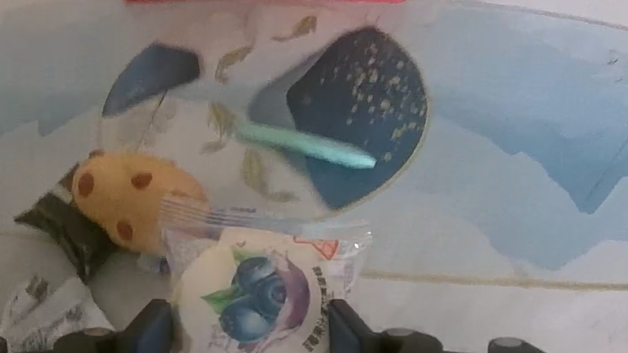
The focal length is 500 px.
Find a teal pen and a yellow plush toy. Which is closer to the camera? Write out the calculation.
Teal pen: at (286, 138), depth ~ 32.2 cm
Yellow plush toy: at (117, 190), depth ~ 24.0 cm
Comparison: 24.0 < 32.2
Closer: yellow plush toy
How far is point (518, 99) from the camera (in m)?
0.332
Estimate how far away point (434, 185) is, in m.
0.294
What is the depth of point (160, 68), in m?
0.396
